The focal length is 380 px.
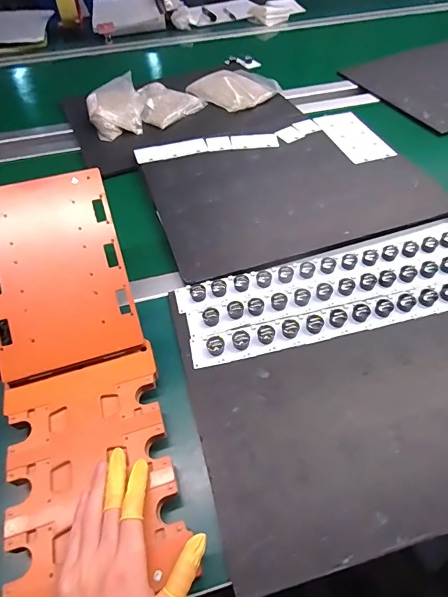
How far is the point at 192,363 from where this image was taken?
18.69 inches

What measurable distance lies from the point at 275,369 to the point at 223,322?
0.096m

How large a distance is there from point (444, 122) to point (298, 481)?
2.674ft

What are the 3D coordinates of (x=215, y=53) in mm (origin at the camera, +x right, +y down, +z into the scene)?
(-28, -823, 1261)

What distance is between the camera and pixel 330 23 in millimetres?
1217

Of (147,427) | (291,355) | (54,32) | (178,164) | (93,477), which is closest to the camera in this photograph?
(93,477)

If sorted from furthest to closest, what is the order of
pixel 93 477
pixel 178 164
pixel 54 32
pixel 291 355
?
pixel 54 32 → pixel 178 164 → pixel 291 355 → pixel 93 477

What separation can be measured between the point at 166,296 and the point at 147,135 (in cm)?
44.5

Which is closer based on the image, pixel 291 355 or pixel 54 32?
pixel 291 355

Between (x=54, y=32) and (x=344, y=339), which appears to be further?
(x=54, y=32)

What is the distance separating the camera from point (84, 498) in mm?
352

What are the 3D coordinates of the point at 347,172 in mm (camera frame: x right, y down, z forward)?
(230, -236, 700)

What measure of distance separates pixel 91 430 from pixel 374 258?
449 mm

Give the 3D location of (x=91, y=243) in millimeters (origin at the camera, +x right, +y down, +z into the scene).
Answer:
(-162, -68, 459)

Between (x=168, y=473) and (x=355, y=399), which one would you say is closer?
(x=168, y=473)

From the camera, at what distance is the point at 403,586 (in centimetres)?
73.3

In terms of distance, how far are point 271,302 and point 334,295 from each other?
0.298 feet

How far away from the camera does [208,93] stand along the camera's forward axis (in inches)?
33.69

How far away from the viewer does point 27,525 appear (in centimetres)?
34.9

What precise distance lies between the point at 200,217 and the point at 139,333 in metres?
0.257

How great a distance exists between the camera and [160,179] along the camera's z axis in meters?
0.693

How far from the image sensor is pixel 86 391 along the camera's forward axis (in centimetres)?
42.8

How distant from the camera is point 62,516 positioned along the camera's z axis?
0.352 metres
